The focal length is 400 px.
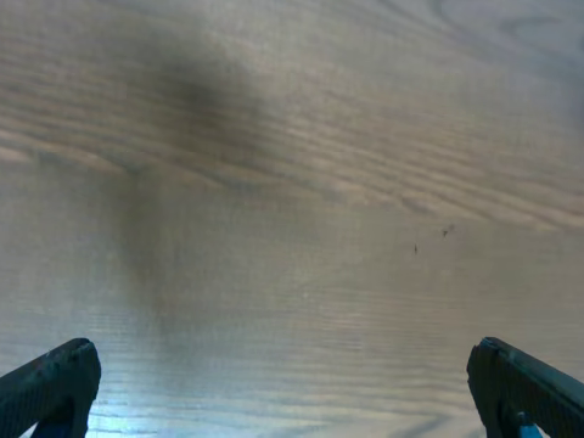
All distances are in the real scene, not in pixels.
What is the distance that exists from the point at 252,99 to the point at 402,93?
6.21 inches

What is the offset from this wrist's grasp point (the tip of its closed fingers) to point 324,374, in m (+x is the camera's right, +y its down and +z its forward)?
(0.028, 0.089, 0.218)

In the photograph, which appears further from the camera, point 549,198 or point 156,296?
point 549,198

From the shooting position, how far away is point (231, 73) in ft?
1.120

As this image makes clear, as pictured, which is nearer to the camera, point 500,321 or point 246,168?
point 246,168

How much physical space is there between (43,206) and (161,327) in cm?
11.9

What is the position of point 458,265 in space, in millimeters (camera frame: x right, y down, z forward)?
(158, 45, 378)

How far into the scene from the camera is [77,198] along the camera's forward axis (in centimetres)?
28.0

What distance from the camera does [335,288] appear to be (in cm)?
33.1

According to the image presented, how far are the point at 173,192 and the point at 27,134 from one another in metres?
0.109

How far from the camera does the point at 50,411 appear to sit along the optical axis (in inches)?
2.99

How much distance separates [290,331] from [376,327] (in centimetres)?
7.7

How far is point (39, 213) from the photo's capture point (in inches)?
10.65

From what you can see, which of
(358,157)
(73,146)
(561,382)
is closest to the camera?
(561,382)

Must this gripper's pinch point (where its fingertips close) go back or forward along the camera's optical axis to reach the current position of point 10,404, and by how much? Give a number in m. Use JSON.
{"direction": "back", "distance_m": 0.031}

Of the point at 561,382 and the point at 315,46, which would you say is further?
the point at 315,46

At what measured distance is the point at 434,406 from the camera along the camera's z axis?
0.339 meters

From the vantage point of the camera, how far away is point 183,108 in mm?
320

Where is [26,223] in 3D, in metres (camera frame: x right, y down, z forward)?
(-0.182, 0.003, 0.266)

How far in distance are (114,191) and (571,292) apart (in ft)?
1.498

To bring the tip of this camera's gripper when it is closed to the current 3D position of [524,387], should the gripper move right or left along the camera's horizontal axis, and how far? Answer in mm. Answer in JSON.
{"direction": "right", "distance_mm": 47}

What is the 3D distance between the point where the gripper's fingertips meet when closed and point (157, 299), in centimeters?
21.3

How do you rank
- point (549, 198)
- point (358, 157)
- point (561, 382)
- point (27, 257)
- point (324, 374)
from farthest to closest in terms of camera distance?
point (549, 198) > point (358, 157) > point (324, 374) > point (27, 257) > point (561, 382)

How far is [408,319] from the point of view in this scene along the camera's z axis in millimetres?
348

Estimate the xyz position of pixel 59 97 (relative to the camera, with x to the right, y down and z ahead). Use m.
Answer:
(-0.174, -0.090, 0.291)

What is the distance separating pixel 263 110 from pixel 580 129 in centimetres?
40.0

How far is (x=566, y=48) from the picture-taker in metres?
0.506
